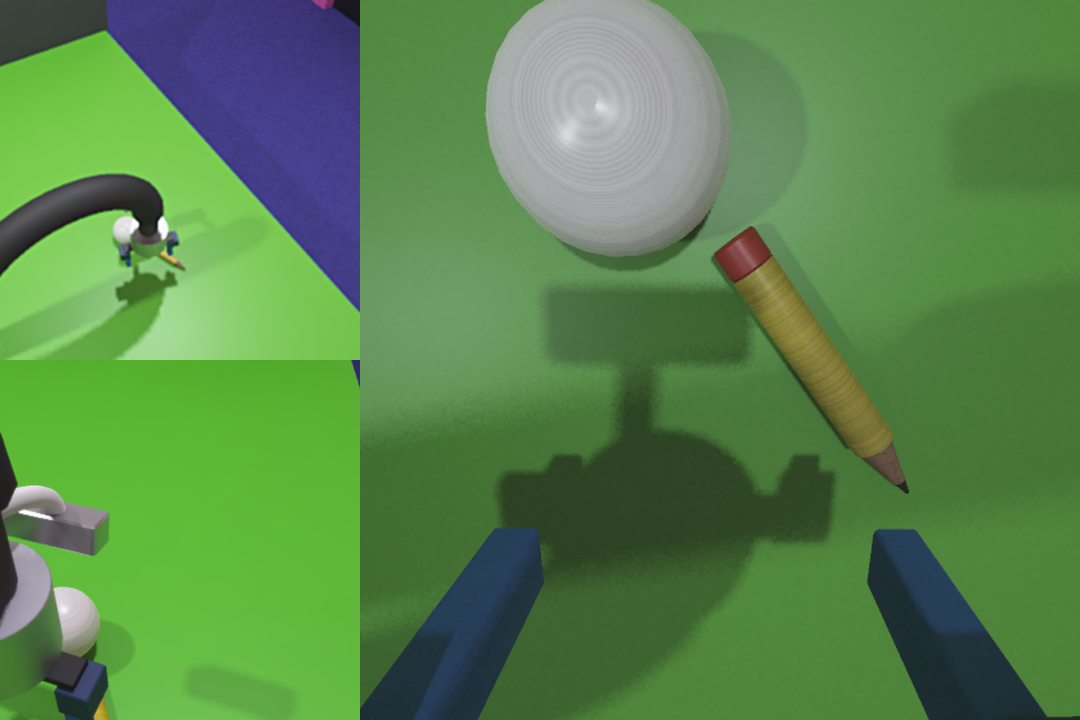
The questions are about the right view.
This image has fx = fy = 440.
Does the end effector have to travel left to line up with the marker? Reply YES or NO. NO.
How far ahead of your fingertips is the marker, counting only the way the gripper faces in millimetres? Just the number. 58
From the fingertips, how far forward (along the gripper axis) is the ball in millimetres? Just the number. 9
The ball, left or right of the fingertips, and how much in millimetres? 21 left
